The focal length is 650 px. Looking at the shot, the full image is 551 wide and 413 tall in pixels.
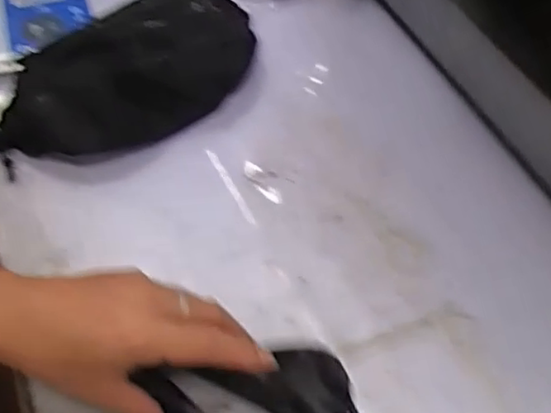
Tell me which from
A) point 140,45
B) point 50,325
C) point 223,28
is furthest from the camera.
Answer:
point 223,28

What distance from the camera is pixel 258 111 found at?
0.650 metres

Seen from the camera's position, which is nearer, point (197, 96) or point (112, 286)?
point (112, 286)

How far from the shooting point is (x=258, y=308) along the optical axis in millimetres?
524

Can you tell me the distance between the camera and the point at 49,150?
1.994ft

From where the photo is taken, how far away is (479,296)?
527mm

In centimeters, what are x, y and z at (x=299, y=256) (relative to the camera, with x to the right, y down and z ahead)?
(2.0, 4.2, 54.9)

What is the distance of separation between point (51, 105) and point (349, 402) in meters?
0.375

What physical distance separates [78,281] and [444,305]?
286 millimetres

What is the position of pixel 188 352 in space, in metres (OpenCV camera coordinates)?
(-0.054, 0.091, 0.403)

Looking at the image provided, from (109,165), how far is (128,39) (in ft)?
0.384

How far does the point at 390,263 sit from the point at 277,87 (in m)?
0.233

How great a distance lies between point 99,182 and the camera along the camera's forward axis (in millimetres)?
589

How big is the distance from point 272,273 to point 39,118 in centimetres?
26.5

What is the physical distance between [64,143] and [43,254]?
0.397 ft

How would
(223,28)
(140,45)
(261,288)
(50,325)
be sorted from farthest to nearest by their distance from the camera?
1. (223,28)
2. (140,45)
3. (261,288)
4. (50,325)

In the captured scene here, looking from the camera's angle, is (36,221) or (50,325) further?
(36,221)

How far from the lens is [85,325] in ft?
1.278

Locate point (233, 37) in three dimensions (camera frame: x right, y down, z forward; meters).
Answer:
(-0.043, -0.172, 0.659)

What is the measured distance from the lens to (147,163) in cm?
60.7

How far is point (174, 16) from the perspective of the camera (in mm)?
639

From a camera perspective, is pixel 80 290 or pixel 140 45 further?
pixel 140 45

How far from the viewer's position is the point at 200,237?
1.832 ft
